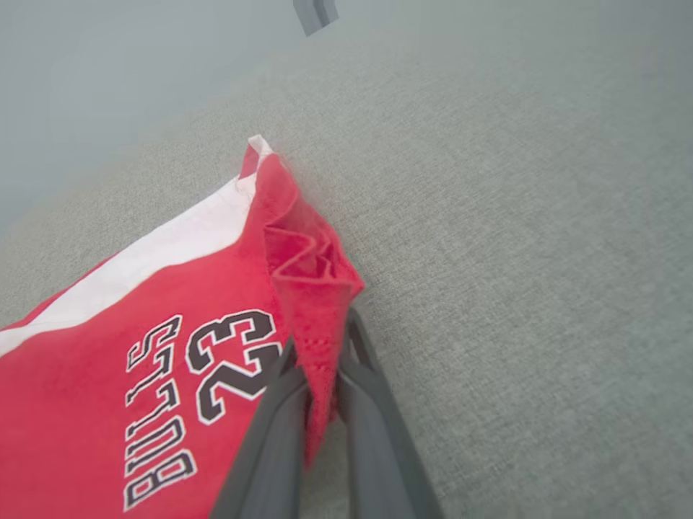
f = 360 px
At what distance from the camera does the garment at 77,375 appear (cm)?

12.3 cm

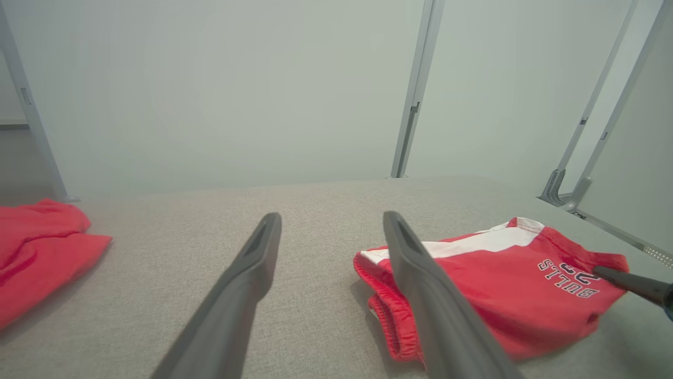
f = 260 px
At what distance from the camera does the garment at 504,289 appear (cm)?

25.5 cm

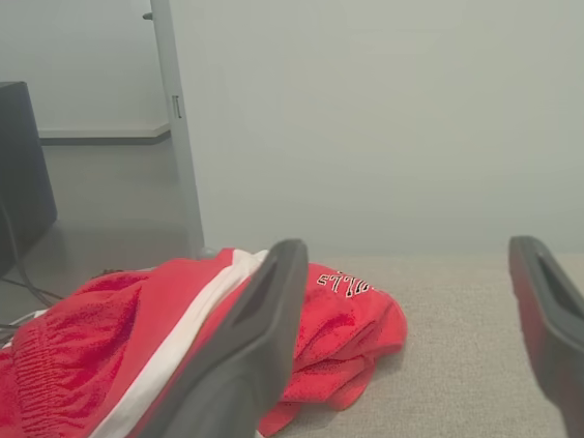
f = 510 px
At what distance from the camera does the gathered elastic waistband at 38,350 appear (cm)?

27.0 cm

